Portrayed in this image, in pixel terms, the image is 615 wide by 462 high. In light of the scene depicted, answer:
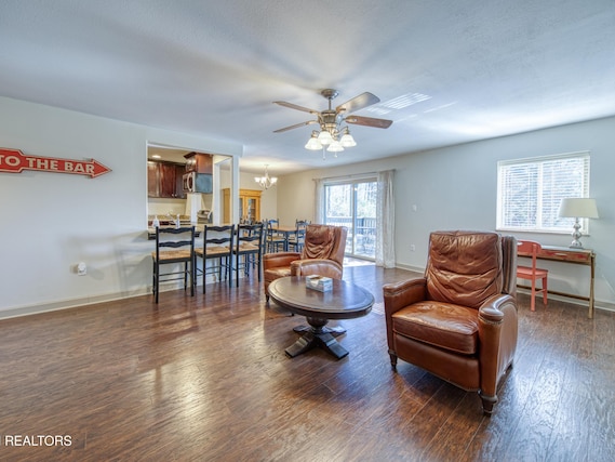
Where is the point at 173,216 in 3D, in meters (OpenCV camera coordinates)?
(-3.20, -0.34, 6.98)

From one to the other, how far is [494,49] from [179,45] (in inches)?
93.7

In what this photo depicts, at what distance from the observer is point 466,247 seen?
2.42m

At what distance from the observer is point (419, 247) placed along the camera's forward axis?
5827 mm

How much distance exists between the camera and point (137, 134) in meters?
4.24

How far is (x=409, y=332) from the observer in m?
2.07

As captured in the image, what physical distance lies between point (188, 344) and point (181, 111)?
277cm

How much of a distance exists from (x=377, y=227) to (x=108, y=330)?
5.20 metres

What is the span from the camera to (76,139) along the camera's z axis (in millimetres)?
3805

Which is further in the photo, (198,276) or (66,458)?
(198,276)

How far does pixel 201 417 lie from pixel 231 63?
2614 mm

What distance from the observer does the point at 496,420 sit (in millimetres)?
1691

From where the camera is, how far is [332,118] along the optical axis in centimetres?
274

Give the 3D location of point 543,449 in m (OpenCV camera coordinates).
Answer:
(1.27, 1.18, 1.47)

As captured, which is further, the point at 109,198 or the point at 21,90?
the point at 109,198

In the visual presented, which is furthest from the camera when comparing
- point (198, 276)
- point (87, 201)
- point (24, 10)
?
point (198, 276)

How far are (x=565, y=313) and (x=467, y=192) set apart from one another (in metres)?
2.37

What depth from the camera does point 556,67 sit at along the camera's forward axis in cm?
233

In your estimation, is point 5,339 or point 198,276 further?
point 198,276

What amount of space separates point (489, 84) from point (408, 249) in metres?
3.87

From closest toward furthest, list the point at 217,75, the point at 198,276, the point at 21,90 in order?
the point at 217,75
the point at 21,90
the point at 198,276

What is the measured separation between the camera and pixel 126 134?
164 inches

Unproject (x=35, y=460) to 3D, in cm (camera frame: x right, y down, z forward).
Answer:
(-138, 116, 151)
